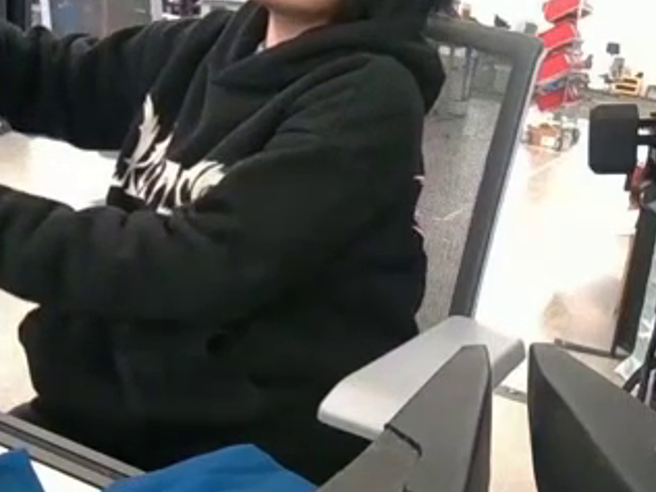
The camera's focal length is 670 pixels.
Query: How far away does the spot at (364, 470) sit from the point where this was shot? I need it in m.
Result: 0.065 m
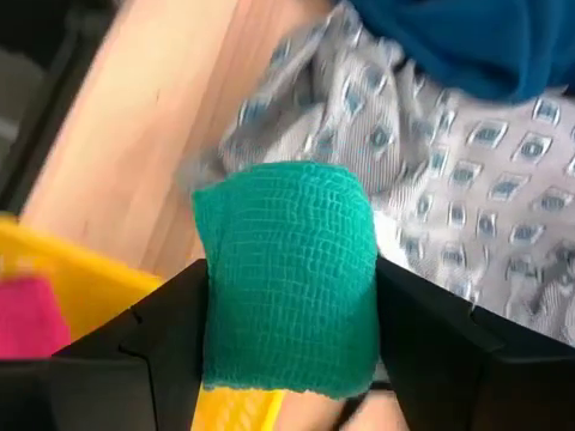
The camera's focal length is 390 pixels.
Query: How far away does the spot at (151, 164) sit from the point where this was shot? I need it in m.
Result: 0.233 m
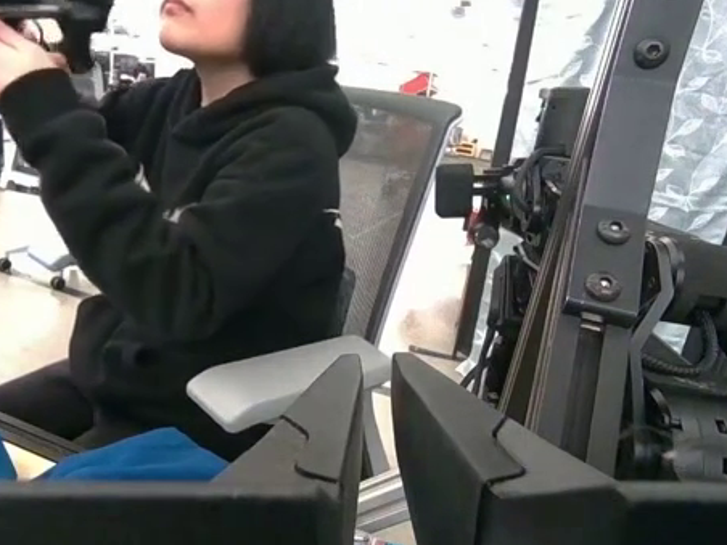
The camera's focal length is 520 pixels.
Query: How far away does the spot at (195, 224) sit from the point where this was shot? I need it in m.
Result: 0.443 m
